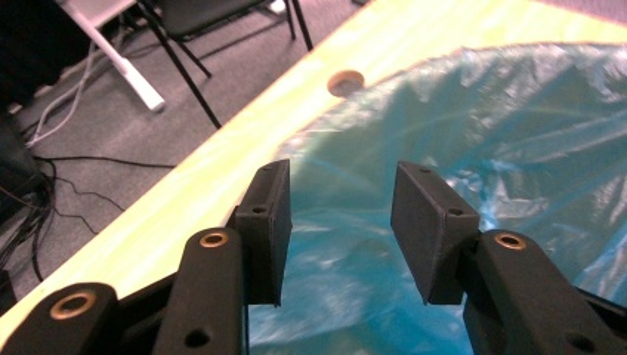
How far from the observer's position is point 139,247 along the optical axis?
0.368 meters

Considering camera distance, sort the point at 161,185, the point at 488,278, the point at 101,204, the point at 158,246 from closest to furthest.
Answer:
the point at 488,278
the point at 158,246
the point at 161,185
the point at 101,204

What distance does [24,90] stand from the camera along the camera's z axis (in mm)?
1641

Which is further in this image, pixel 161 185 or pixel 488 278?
pixel 161 185

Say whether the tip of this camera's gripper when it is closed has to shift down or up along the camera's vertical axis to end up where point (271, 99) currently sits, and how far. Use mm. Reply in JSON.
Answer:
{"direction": "up", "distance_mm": 114}

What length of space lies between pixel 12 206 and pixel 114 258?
118.6 cm

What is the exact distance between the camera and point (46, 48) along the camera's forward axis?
5.244ft

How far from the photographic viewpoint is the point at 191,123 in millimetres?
1338

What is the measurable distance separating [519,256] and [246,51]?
1.577 m

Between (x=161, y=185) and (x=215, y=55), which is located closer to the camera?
(x=161, y=185)

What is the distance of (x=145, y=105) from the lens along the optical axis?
1.465m

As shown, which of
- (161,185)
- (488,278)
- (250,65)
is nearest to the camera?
(488,278)

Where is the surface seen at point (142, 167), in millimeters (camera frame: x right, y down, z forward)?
(-681, -40, 1275)

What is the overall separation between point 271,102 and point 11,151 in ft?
4.489

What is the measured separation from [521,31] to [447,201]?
433 mm

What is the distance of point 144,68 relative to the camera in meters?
1.611

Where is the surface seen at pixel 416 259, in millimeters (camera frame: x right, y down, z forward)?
(29, 23, 89)

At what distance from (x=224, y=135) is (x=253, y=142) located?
0.047 m

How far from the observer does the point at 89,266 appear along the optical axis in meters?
0.371

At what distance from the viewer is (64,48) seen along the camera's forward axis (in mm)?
1645

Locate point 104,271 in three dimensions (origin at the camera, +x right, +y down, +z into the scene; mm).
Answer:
(-238, 107, 363)

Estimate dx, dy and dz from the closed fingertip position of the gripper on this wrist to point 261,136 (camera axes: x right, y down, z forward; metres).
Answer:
(-0.076, -0.060, 0.296)

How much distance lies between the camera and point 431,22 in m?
0.441

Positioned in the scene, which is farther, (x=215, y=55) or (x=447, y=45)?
(x=215, y=55)

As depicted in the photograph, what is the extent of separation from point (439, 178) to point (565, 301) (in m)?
0.045

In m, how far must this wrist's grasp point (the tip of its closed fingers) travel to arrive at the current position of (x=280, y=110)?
0.329

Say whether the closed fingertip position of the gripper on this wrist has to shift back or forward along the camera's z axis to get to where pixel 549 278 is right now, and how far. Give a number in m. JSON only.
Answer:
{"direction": "back", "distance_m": 0.055}
